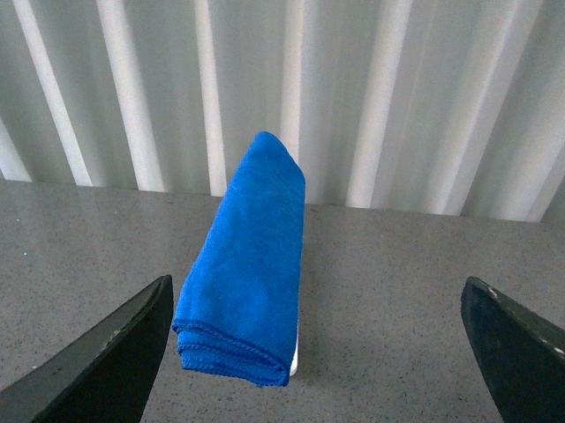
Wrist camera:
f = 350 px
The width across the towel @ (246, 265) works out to 10 cm.
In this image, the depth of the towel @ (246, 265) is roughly 31 cm.
